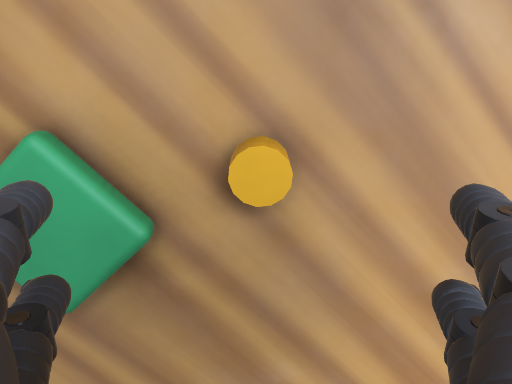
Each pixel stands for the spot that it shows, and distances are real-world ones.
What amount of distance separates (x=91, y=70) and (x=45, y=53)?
25 millimetres

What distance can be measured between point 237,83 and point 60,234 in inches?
5.33

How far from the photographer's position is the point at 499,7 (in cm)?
20.0

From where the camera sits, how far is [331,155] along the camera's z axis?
0.753ft

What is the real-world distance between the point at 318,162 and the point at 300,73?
5.3cm

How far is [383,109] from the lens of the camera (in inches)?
8.64

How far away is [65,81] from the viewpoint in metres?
0.21

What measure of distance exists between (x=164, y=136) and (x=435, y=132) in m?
0.16

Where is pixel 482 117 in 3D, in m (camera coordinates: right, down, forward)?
(0.131, -0.043, 0.221)

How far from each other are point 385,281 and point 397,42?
15.3 cm

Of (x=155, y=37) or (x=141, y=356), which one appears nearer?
(x=155, y=37)

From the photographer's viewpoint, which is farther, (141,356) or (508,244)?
(141,356)

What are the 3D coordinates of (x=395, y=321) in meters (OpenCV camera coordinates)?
(0.100, 0.093, 0.275)

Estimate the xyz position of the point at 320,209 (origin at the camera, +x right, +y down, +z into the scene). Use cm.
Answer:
(4.1, 1.1, 24.3)

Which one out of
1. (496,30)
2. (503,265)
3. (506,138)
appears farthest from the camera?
(506,138)

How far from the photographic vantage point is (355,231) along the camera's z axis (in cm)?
24.8

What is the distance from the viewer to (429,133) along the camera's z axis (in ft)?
0.74

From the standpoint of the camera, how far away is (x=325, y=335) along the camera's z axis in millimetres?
280

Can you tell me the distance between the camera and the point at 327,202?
0.790ft

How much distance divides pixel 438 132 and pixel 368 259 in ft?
0.30

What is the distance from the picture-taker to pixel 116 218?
0.728 ft

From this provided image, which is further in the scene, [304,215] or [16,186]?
[304,215]

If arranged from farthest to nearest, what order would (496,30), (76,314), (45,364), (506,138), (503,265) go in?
(76,314) → (506,138) → (496,30) → (45,364) → (503,265)
